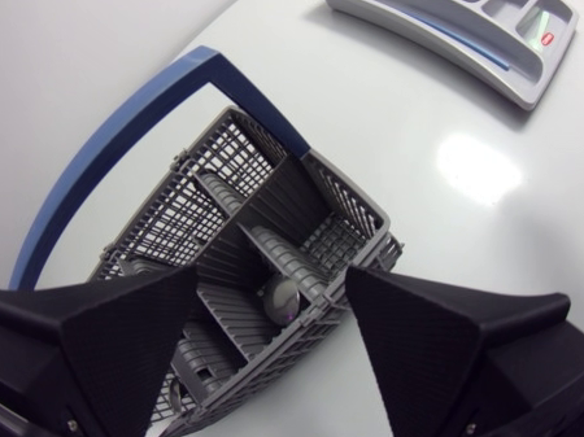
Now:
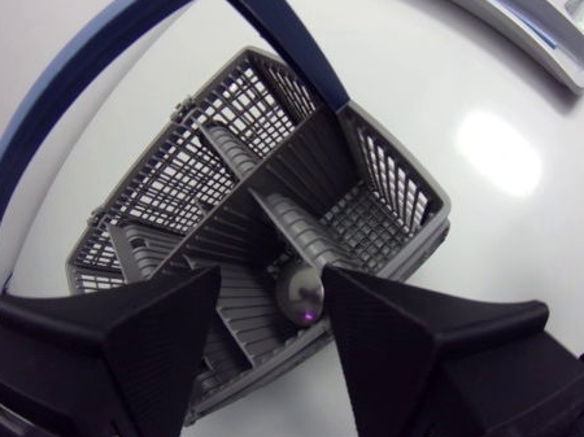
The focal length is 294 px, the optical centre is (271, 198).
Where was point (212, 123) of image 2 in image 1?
[204, 171]
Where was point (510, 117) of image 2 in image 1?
[464, 141]
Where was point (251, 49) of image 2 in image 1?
[232, 109]
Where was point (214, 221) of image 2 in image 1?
[211, 249]
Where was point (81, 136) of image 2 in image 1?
hidden
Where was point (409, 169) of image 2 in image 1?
[357, 198]
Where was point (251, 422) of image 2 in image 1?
[252, 432]
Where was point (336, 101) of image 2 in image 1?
[300, 150]
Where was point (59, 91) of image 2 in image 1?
[107, 156]
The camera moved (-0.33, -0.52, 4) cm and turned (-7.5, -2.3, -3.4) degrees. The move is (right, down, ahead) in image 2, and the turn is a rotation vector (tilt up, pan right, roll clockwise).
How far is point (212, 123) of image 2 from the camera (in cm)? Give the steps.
Match in image 1: (204, 171)
Lens distortion: small
Without the rotation = (204, 171) rotated by (7.5, 2.3, 3.4) degrees = (218, 128)
Parallax in x = 218 - 212 = 6 px, too small to triangulate
Depth by eye ≈ 18.6 cm
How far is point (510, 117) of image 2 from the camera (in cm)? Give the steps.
Match in image 1: (464, 141)
Lens distortion: too large to triangulate
Depth by eye ≈ 18.7 cm
